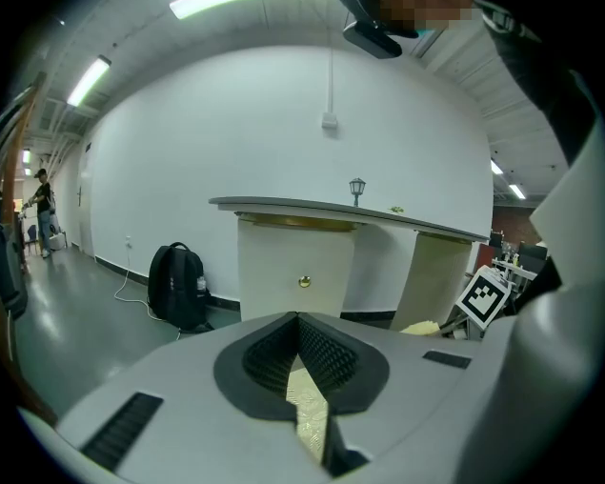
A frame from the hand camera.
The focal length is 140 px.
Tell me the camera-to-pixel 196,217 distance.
about 81.6 cm
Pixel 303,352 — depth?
about 9.5 cm
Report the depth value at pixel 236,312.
about 92.4 cm
